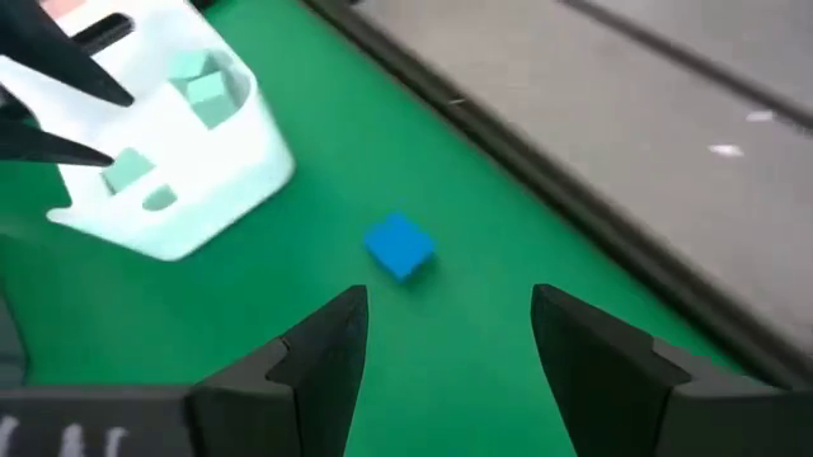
So that the arms' paths don't cross, which object should the right-hand arm in the image handle, the yellow-green block at column 131, row 165 or the blue cube at column 399, row 245? Answer in JSON. Answer: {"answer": "the blue cube"}
Always grabbing the rightmost remaining item in view, which of the yellow-green block at column 131, row 165 or the blue cube at column 399, row 245 gets picked second? Answer in JSON. Answer: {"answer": "the yellow-green block"}
Suppose the arm on whichever side of the frame is closer handles the pale teal block at column 210, row 99. Is that the left-side arm? Answer in JSON. Answer: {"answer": "yes"}
To get the pale teal block at column 210, row 99 out of the picture by the longest sideways route, do I slide it left or right? Answer in JSON. Answer: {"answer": "right"}
